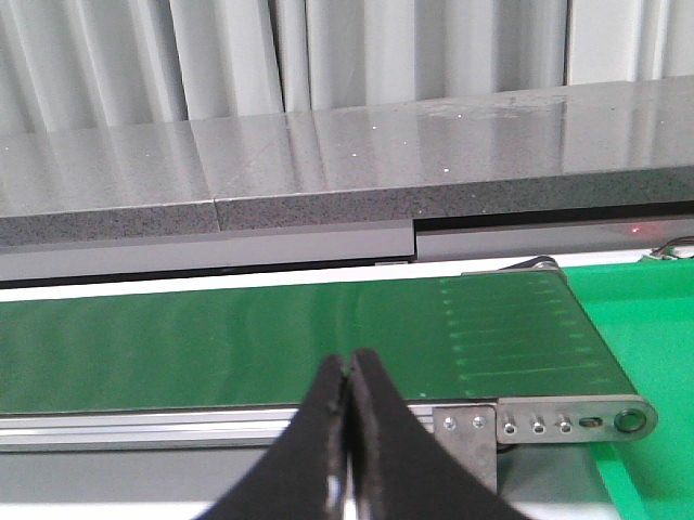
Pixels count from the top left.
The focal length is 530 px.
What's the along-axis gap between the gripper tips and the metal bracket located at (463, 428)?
about 0.145 m
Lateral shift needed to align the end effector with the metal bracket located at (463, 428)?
right: 0.062 m
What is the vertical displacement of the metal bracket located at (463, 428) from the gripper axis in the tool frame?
down: 0.127 m
